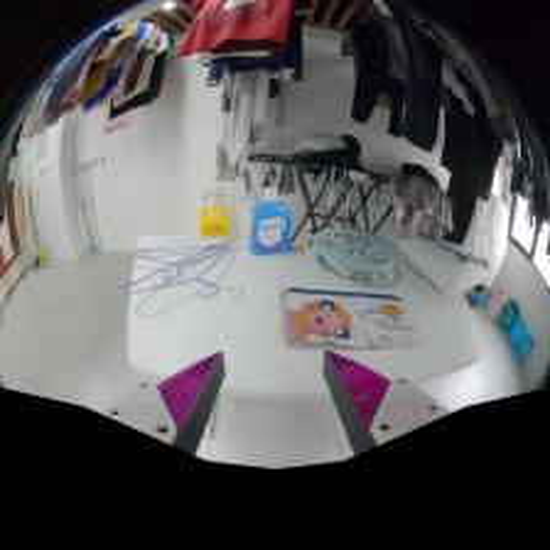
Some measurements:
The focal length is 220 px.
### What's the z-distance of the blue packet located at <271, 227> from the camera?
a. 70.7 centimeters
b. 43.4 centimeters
a.

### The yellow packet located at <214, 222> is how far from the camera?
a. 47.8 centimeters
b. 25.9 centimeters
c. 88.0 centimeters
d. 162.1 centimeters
d.

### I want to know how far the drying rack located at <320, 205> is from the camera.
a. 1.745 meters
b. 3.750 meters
a.

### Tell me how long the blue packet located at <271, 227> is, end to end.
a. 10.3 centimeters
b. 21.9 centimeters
b.

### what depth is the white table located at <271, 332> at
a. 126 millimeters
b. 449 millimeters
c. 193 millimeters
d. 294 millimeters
b.

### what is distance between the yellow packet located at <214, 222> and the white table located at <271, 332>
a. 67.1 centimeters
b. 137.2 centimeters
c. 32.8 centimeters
b.

